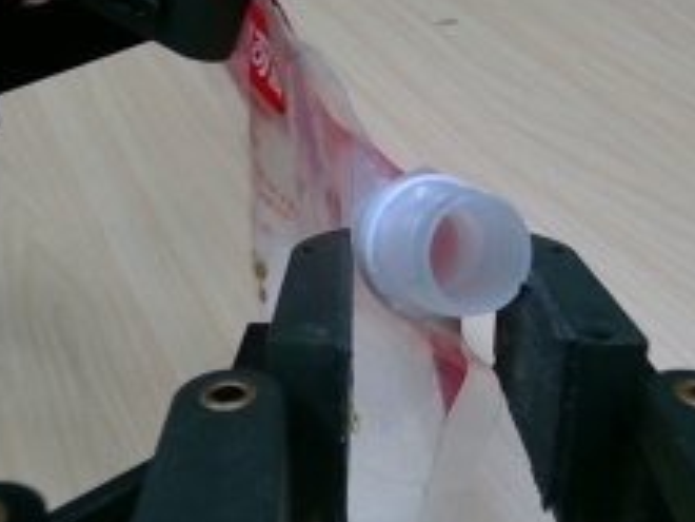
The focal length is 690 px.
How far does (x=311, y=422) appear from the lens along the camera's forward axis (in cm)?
7.4

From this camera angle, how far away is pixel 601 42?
1.472 feet

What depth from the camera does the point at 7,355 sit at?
1.058 feet

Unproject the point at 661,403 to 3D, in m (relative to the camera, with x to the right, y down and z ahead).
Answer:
(0.031, 0.014, 0.066)

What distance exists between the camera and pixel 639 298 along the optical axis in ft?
1.034

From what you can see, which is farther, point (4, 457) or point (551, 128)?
point (551, 128)

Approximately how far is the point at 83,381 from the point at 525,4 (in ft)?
1.264

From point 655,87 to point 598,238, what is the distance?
0.137 metres

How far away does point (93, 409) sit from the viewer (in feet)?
0.987

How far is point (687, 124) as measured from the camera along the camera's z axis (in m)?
0.391

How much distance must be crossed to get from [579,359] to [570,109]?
366mm

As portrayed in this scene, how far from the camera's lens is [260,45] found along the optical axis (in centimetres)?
16.7

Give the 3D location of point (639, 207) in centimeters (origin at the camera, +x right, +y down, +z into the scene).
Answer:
(15.2, -2.8, 35.2)

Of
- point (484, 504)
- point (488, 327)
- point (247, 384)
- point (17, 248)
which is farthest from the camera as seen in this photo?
point (17, 248)

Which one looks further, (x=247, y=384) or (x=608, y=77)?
(x=608, y=77)

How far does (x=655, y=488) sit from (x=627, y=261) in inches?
11.18

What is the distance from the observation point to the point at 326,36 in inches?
18.76
